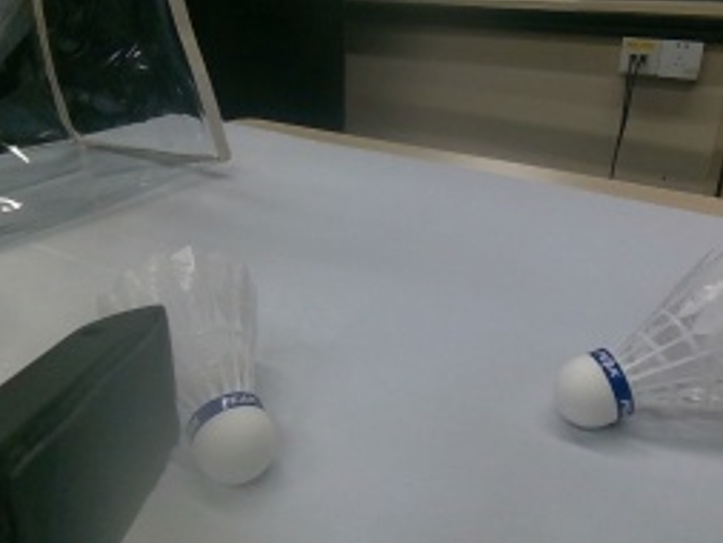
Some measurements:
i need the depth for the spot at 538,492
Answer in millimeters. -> 194 millimeters, roughly.
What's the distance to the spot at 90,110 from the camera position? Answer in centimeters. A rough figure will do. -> Close to 45 centimeters.
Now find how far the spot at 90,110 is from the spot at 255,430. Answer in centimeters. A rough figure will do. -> They're about 34 centimeters apart.
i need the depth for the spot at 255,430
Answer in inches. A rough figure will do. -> 8 inches from the camera.
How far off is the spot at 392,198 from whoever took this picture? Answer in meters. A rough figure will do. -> About 0.44 meters.
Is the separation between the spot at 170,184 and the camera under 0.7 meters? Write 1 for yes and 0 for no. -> 1
